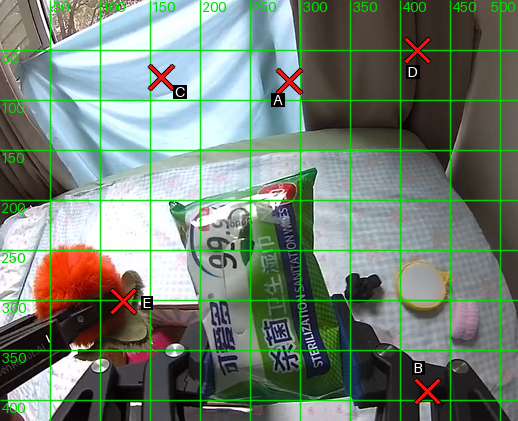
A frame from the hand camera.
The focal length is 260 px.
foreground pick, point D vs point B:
point B
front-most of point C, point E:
point E
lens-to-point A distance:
91.8cm
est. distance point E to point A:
97.3cm
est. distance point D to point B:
87.8cm
